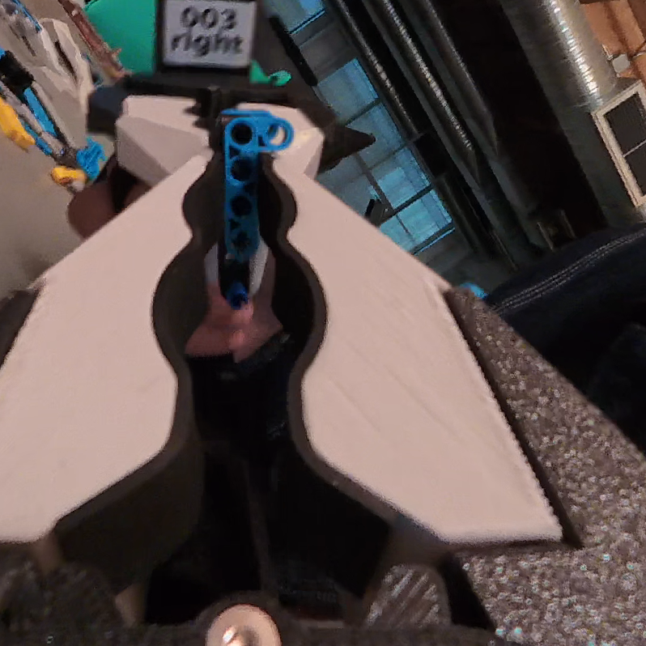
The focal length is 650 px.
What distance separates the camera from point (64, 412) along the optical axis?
0.246 feet

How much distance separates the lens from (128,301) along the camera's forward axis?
9.0 cm

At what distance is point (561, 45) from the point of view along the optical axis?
370.5 centimetres

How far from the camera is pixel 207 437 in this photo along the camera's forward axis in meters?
0.367

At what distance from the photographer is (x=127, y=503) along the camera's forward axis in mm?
69

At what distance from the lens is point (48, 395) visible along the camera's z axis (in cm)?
7.7

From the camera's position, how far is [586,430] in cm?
8.1

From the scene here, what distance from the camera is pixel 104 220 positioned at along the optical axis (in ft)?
0.862

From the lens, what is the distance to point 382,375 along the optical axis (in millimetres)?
84

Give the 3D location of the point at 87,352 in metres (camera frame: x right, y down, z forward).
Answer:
(-0.031, 0.003, 0.082)
